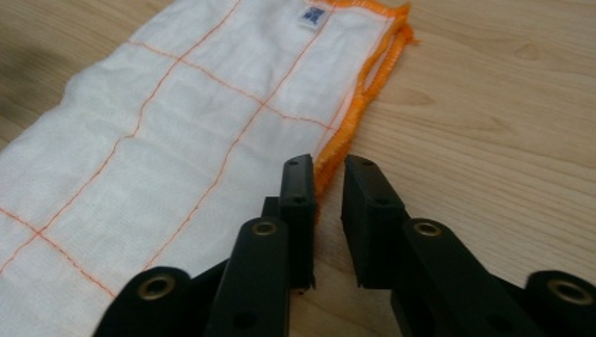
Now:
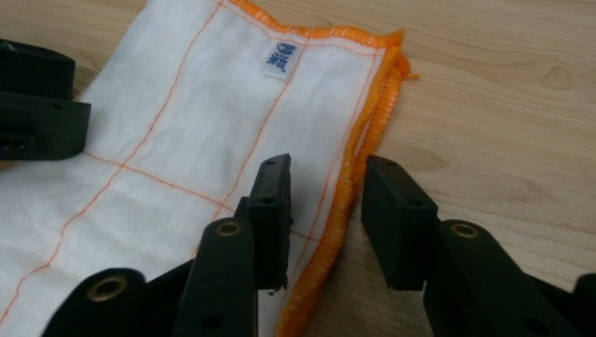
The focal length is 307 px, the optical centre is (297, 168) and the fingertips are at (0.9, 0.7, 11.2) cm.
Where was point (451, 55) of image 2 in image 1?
[447, 29]
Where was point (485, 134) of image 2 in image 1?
[467, 85]
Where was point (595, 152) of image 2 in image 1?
[548, 103]
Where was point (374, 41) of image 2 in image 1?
[387, 11]
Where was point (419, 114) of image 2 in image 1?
[417, 68]
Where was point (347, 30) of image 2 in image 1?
[366, 2]
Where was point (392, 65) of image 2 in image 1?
[399, 29]
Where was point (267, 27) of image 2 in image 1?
out of view
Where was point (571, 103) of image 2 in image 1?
[535, 69]
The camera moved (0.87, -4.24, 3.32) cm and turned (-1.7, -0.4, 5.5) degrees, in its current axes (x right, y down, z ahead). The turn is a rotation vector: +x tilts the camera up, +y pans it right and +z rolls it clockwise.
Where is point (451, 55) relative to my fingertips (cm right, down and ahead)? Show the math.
In image 1: (447, 29)
Lens distortion: small
Corrected for the turn = (447, 29) rotated by (1.7, 0.4, -5.5) degrees = (437, 3)
Parallax in y = 3 − 55 = -52 px
Pixels from centre = 3 − 168 = -165 px
Depth = (focal length × move down − pixels from centre × move ahead) ÷ parallax = (307 × (-4.24) − (-165) × 3.32) ÷ (-52) = (-1301.68 − (-547.8)) ÷ (-52) = -753.88 ÷ (-52) = 14.5 cm
Right of the camera = (x − centre x) × depth ÷ focal length = (451 − 297) × 14.5 ÷ 307 = 7.3 cm
Down from the camera = (y − centre y) × depth ÷ focal length = (55 − 168) × 14.5 ÷ 307 = -5.3 cm
Offset = (right, down, depth) − fingertips = (7.3, -5.3, 14.5) − (0.9, 0.7, 11.2) = (6.4, -6.0, 3.3) cm
If I closed now, would that point be between the fingertips? no
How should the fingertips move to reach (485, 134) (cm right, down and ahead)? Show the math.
In image 1: (467, 85)
Lens distortion: small
Corrected for the turn = (467, 85) rotated by (1.7, 0.4, -5.5) degrees = (462, 59)
Parallax in y = 59 − 134 = -75 px
Pixels from centre = 59 − 168 = -109 px
Depth = (focal length × move down − pixels from centre × move ahead) ÷ parallax = (307 × (-4.24) − (-109) × 3.32) ÷ (-75) = (-1301.68 − (-361.88)) ÷ (-75) = -939.8 ÷ (-75) = 12.5 cm
Right of the camera = (x − centre x) × depth ÷ focal length = (485 − 297) × 12.5 ÷ 307 = 7.7 cm
Down from the camera = (y − centre y) × depth ÷ focal length = (134 − 168) × 12.5 ÷ 307 = -1.4 cm
Offset = (right, down, depth) − fingertips = (7.7, -1.4, 12.5) − (0.9, 0.7, 11.2) = (6.8, -2.1, 1.3) cm
If I closed now, would that point be between the fingertips? no
